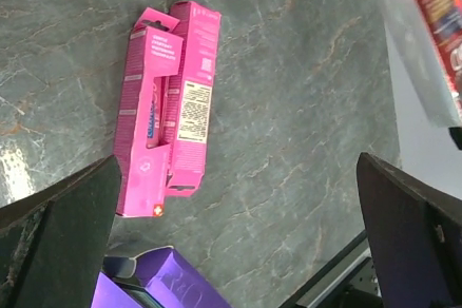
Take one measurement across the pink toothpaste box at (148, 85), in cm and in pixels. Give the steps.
Physical size ~ 17.7 cm
Edge pixels: (134, 216), (157, 12)
Size in pixels = sqrt((157 - 134)**2 + (216 - 12)**2) = 205 px
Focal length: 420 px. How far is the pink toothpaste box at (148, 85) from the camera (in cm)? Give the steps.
Distance = focal length * physical size / size in pixels = 420 * 17.7 / 205 = 36.3 cm
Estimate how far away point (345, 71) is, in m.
0.63
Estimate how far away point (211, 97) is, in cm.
43.9
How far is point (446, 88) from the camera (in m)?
0.35
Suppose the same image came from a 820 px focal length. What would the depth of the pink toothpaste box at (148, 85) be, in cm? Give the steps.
Distance = focal length * physical size / size in pixels = 820 * 17.7 / 205 = 70.8 cm
